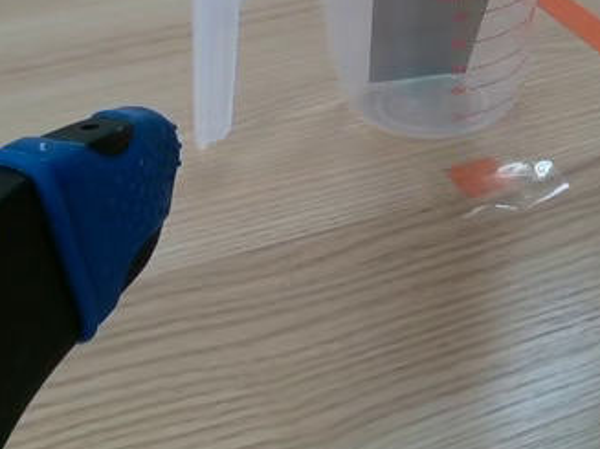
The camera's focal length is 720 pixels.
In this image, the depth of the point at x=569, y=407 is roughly 18.1 cm.
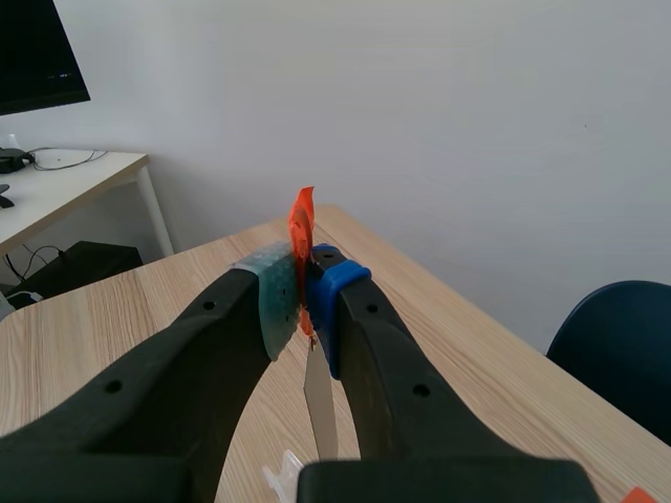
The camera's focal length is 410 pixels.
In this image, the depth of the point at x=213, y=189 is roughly 117.4 cm.
